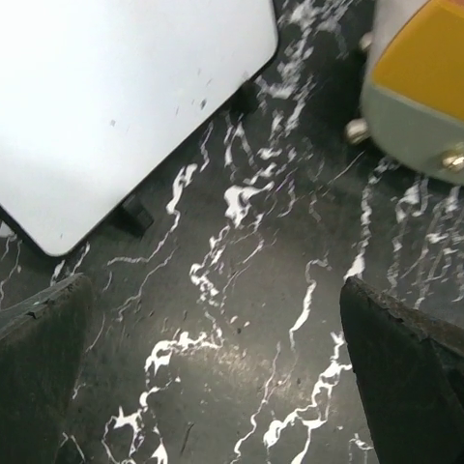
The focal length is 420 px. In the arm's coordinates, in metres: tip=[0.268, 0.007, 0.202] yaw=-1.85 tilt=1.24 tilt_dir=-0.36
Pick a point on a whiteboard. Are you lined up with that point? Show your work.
Whiteboard: pixel (59, 89)
Going straight down, the gripper lands at: (160, 342)
Offset right in the picture ~ -0.080 m
Offset up in the picture ~ 0.138 m
Picture right, in the arm's axes = (cos(yaw), sin(yaw)) = (cos(-1.85), sin(-1.85)) = (-0.276, -0.961)
Picture up, in the arm's axes = (-sin(yaw), cos(yaw)) = (0.961, -0.276)
Move = offset right * picture right + offset up * picture up = -0.080 * (-0.276, -0.961) + 0.138 * (0.961, -0.276) = (0.155, 0.039) m
Target = tip + move = (0.268, 0.007) + (0.155, 0.039) = (0.423, 0.046) m
Length of the move = sqrt(0.155**2 + 0.039**2) = 0.160 m
Lined up (within 0.02 m)? 0.160 >= 0.02, so no
